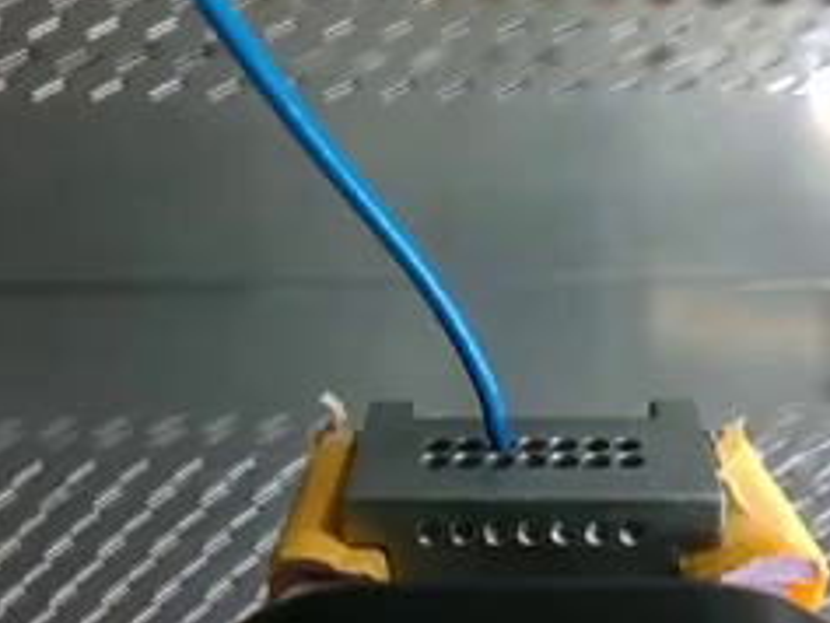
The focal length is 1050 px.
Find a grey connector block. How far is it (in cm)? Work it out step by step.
Position in the image: (590, 505)
Edge pixels: (348, 492), (719, 487)
Span in pixels = sqrt((719 - 348)**2 + (492 - 487)**2) = 371 px
True span ~ 3.9 cm
Distance = focal length * true span / span in pixels = 1050 * 3.9 / 371 = 11.0 cm
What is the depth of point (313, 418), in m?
0.402
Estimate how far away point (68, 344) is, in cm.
39.0
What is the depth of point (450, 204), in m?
0.383
